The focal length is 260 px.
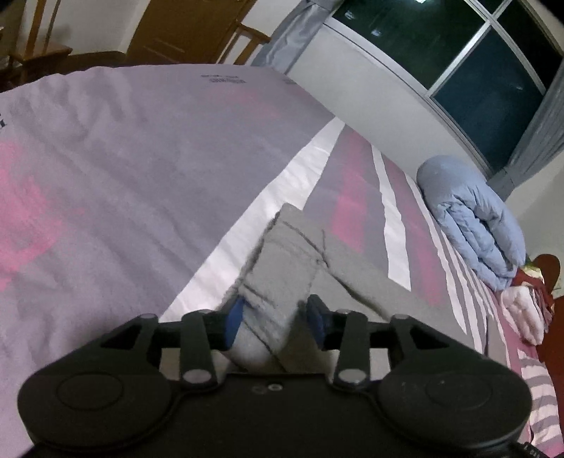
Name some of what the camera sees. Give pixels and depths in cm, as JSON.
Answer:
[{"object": "striped bedsheet", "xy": [105, 169], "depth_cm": 18.4}, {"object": "folded blue quilt", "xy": [476, 225], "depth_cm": 76.4}, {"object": "grey pants", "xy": [282, 274], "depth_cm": 18.9}]

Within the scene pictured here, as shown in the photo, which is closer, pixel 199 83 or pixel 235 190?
pixel 235 190

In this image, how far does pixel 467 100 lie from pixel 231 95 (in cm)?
170.6

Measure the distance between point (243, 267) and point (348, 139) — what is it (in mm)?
751

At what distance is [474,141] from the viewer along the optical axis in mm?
1367

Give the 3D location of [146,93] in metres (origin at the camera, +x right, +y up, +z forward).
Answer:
(-0.187, 0.210, 0.296)

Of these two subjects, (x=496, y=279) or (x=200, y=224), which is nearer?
(x=200, y=224)

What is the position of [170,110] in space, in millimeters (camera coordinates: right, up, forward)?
(-145, 177, 302)

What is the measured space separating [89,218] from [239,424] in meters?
0.172

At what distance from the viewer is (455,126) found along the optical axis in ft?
4.443

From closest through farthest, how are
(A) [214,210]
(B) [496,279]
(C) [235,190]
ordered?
(A) [214,210] → (C) [235,190] → (B) [496,279]

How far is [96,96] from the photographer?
22.8 cm

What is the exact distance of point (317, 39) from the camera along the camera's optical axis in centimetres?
126.2

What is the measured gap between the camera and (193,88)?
15.38 inches

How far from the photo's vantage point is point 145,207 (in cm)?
18.8

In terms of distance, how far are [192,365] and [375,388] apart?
4.9 cm

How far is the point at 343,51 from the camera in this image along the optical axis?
1.276 metres

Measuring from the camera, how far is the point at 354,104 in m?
1.446
